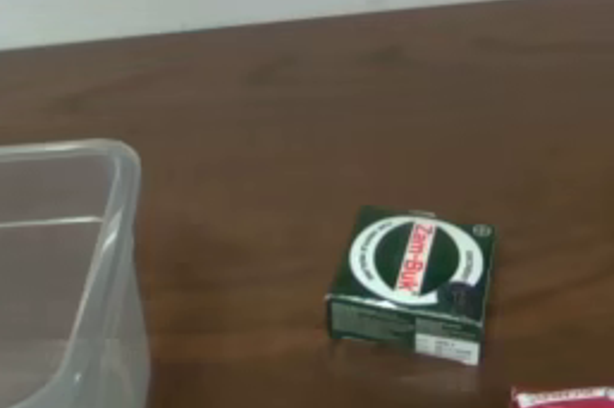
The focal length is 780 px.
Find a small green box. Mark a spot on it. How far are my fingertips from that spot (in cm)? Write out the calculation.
Where the fingertips would meet: at (266, 400), depth ≈ 9.5 cm
Small green box: at (414, 273), depth ≈ 32.1 cm
Ahead = object depth - fingertip depth = 32.1 - 9.5 = 22.6 cm
Right of the fingertips ≈ 6.1 cm
Down from the fingertips ≈ 3.0 cm
Straight-line distance = √(ahead² + right² + down²) = √(22.6² + 6.1² + 3.0²) = 23.6 cm
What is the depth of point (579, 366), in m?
0.30
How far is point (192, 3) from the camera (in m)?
0.60
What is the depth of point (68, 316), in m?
0.33
